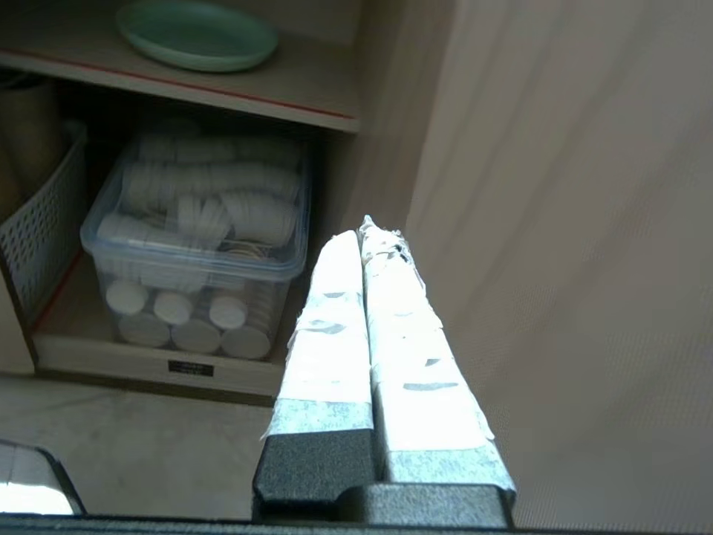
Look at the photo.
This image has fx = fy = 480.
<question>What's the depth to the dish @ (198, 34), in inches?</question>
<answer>24.7 in.</answer>
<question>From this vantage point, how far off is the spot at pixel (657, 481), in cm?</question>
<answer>15.2 cm.</answer>
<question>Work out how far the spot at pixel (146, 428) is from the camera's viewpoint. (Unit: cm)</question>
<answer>73.6 cm.</answer>
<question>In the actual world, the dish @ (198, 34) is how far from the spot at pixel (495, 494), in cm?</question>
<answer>69.7 cm.</answer>
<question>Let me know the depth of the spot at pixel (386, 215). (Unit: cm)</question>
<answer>41.2 cm.</answer>
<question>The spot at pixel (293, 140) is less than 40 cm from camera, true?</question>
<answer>No.</answer>
